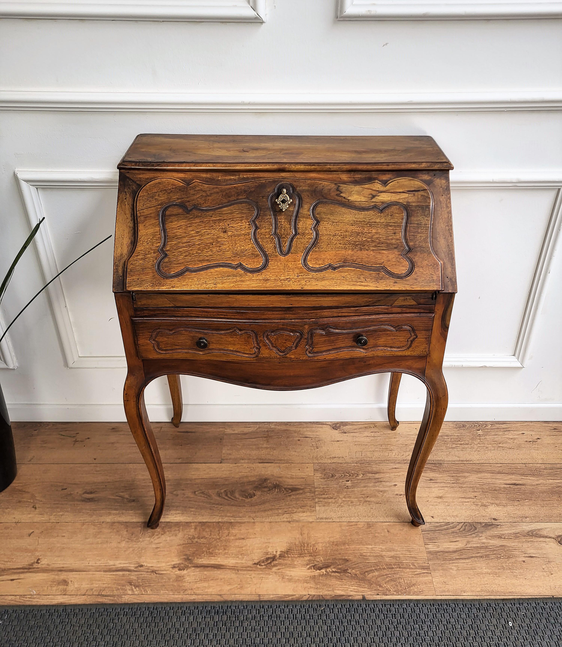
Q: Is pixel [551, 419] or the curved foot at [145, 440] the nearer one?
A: the curved foot at [145, 440]
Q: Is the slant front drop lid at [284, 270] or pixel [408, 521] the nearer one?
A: the slant front drop lid at [284, 270]
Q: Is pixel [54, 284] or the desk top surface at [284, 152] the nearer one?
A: the desk top surface at [284, 152]
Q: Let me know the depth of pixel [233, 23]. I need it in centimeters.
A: 170.7 centimeters
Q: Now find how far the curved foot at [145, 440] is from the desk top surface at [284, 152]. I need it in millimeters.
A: 785 millimeters
